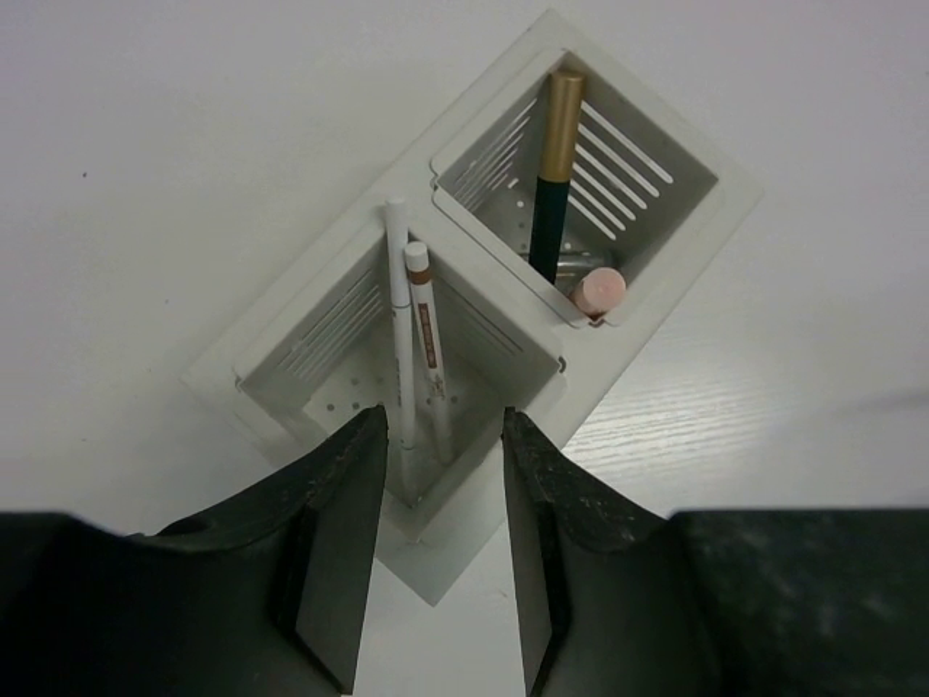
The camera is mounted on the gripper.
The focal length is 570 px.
Suppose the white slotted box at (659, 199) gets nudged to the left in the picture; would it end up more centred? -> yes
Which image direction, right or left, takes a centred tool away from the white slotted box at (659, 199)? -> left
